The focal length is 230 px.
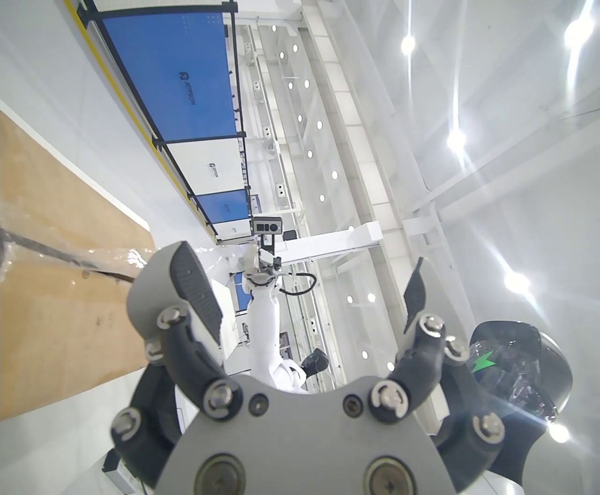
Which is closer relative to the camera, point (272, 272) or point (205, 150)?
point (272, 272)

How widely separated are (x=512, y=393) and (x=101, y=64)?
9.983ft

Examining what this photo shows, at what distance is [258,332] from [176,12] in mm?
2515

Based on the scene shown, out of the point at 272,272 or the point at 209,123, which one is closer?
the point at 272,272

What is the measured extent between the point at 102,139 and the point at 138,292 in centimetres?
237.7

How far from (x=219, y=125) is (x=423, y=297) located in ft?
11.038

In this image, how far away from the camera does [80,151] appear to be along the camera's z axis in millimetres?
1395

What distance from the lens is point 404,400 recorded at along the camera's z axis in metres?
0.058

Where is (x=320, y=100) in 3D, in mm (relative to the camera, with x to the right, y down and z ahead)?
(441, -4721, 7045)

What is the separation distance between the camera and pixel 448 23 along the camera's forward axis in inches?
154.65

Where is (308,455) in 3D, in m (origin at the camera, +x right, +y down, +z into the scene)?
(0.000, 0.050, 0.052)

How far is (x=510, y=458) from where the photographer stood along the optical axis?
313 millimetres

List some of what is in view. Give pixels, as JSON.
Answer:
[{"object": "box", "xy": [56, 290]}]

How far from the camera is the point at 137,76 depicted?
1.996 metres

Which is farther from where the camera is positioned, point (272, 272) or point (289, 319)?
point (289, 319)

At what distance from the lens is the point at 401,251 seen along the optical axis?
653.2 centimetres

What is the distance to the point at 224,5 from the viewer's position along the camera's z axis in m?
1.661

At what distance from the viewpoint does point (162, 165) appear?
9.750ft
